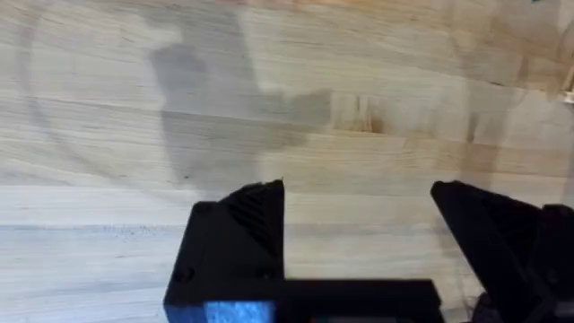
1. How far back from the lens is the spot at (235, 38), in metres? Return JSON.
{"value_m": 0.353}
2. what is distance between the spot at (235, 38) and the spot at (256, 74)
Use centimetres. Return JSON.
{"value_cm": 4.4}
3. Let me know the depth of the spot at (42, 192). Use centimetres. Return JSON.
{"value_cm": 34.7}
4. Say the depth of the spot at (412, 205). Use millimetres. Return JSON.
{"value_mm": 508}
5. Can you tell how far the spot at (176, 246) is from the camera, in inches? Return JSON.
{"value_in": 16.3}
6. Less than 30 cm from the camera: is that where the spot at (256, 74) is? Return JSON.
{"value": false}
